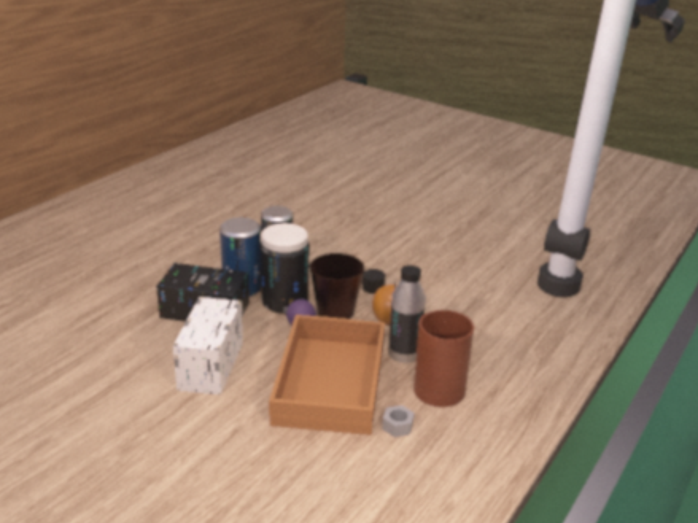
* **the jar at [283, 266] z-depth:** 1.3 meters
* **d_depth(the spot at pixel [35, 91], the box at [196, 286]):** 0.3 meters
* **the mug at [442, 358] camera range:** 1.1 meters
* **the bottle at [406, 315] distance from viewpoint:** 1.2 meters
* **the spot at pixel [487, 325] camera depth:** 1.3 meters
* **estimated 3D distance, the bottle at [406, 315] to the mug at [442, 358]:** 0.1 meters
* **the box at [196, 286] to the spot at pixel [412, 191] dist:** 0.6 meters
